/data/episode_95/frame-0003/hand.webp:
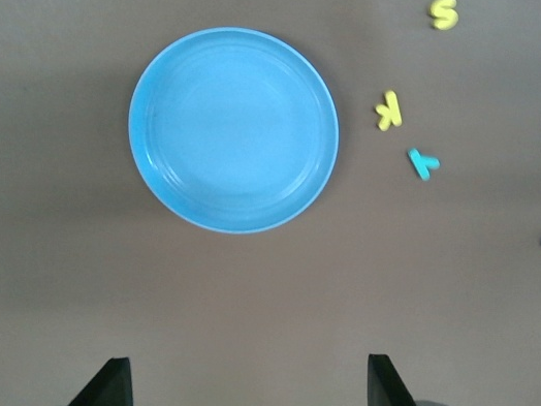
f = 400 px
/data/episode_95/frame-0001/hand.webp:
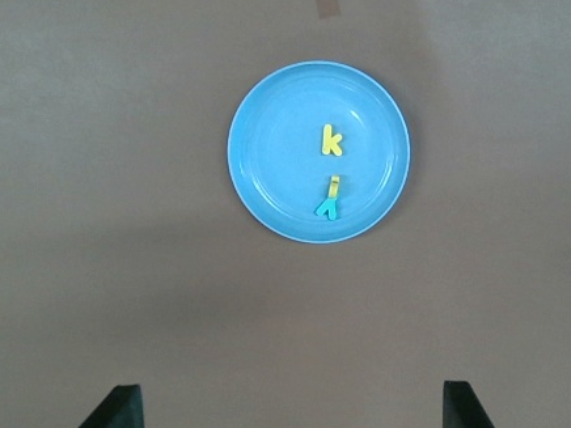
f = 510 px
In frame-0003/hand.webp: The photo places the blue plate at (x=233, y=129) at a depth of 39.6 cm.
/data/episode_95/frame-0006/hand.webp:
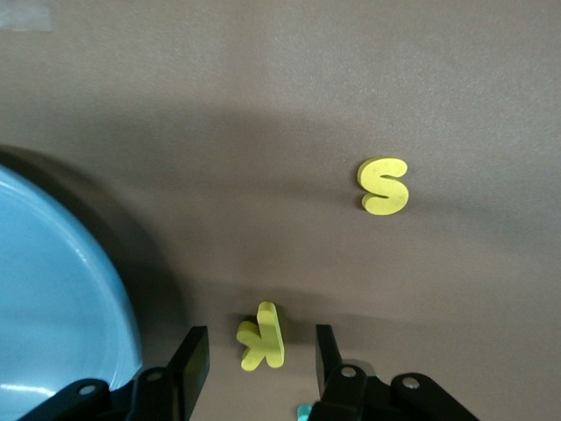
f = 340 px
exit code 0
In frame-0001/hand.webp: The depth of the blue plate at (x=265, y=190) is 58.0 cm.
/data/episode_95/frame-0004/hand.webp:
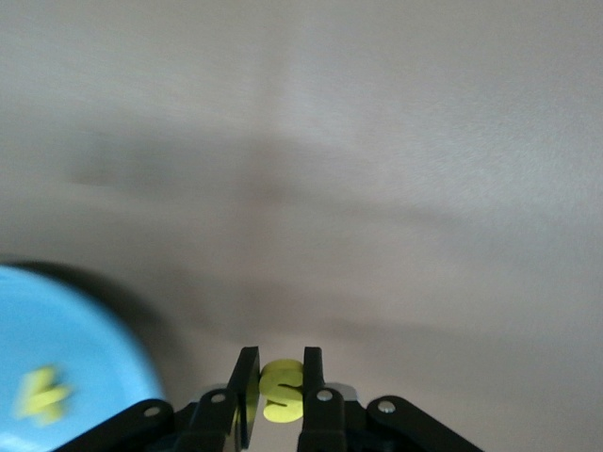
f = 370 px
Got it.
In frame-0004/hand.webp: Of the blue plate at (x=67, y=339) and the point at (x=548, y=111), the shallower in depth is the point at (x=548, y=111).
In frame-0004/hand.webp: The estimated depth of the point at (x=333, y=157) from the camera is 19.7 cm.
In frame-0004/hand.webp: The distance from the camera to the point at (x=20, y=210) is 21.1 cm.
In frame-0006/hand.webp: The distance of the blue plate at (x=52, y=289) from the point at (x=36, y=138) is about 7.4 cm.
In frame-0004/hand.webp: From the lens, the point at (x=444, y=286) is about 20.9 cm away.
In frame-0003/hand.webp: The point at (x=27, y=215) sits 44.2 cm from the camera.
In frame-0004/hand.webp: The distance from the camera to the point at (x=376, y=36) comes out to 18.5 cm.
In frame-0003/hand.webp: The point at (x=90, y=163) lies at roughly 41.8 cm from the camera.
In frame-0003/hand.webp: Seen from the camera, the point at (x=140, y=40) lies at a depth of 37.0 cm.
